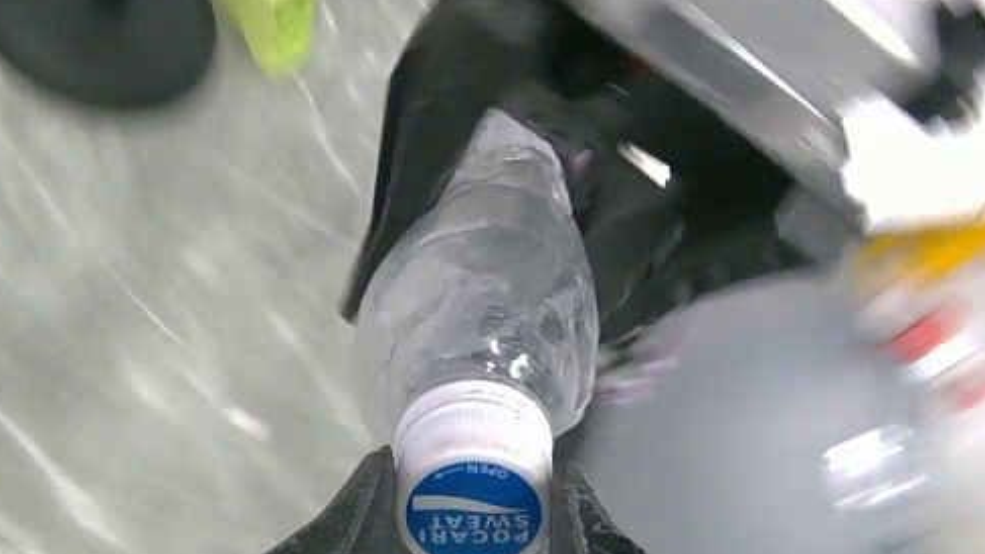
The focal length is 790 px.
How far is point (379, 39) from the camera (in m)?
0.48
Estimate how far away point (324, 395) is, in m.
0.41
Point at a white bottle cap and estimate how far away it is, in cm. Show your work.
Location: (472, 441)
Opposite edges: (399, 477), (549, 477)
Apparent size = 549 − 399 = 150 px
True size ≈ 2.6 cm
Distance = focal length × true size ÷ apparent size = 790 × 2.6 ÷ 150 = 13.7 cm
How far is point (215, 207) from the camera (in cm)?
39.3
